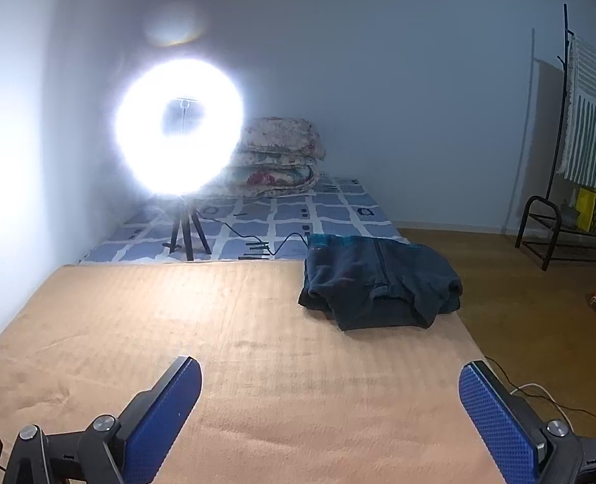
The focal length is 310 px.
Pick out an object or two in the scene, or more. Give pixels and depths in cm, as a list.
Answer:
- orange blanket (275, 372): 42.9 cm

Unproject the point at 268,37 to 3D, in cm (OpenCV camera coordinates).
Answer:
(-19.9, -119.6, 152.3)

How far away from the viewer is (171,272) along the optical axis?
0.673m

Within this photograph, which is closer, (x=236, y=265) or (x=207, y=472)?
(x=207, y=472)

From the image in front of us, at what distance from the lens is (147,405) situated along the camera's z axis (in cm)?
7.8

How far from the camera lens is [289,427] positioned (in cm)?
34.0

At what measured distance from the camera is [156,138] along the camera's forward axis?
0.689 m

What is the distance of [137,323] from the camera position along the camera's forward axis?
51.6 cm

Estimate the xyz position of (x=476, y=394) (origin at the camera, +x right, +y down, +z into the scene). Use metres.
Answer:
(0.064, 0.055, 0.089)

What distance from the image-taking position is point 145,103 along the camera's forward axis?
0.644 m

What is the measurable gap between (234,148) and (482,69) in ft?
5.887

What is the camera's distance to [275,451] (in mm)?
310

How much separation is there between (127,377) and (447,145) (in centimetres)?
216.1

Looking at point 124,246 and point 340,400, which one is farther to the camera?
point 124,246

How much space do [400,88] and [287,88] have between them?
705mm

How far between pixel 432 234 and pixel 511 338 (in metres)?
0.995

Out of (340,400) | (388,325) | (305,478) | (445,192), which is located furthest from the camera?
(445,192)

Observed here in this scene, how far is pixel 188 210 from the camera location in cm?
74.8
